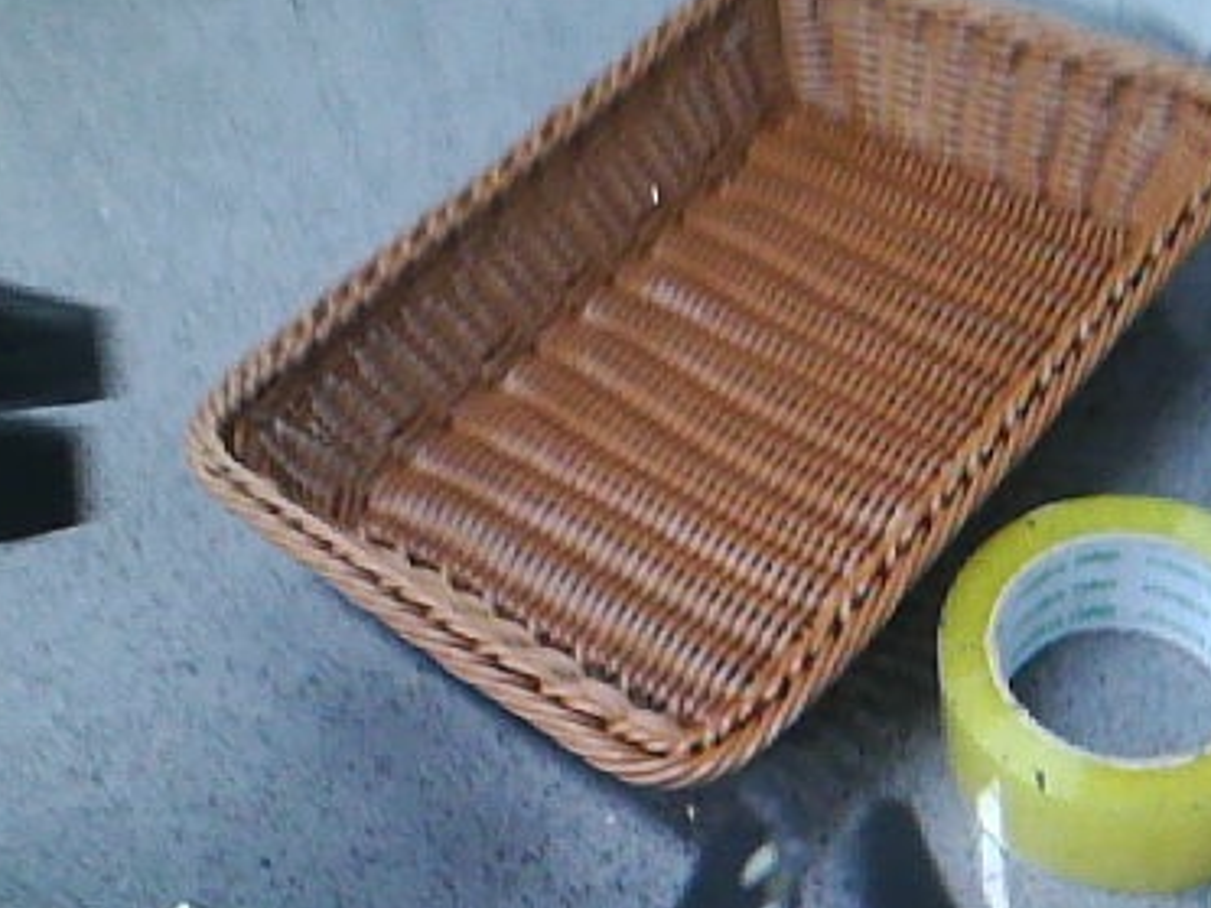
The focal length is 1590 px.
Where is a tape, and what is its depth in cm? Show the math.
Position in the image: (1147, 567)
Endpoints: (1134, 499), (1134, 890)
Apparent size = 890 - 499 = 391 px
True size: about 11.9 cm
Distance from the camera = focal length * true size / apparent size = 1590 * 11.9 / 391 = 48.4 cm
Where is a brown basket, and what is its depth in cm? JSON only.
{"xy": [633, 437], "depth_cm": 58.6}
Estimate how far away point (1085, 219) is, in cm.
62.8
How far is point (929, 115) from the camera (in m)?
0.66
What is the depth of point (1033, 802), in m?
0.45
